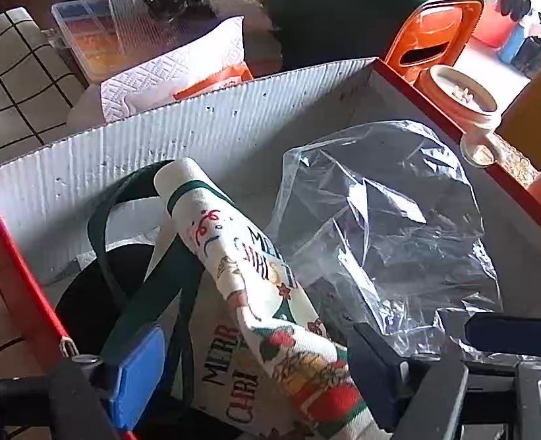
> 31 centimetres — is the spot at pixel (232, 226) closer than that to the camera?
Yes.
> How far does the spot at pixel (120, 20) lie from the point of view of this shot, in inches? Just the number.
15.2
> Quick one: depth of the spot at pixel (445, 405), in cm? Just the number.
7.5
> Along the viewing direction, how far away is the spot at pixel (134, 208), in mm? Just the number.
269
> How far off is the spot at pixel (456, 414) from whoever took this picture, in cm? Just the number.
7.3
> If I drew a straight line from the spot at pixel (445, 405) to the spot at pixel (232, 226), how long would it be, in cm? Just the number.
12.3
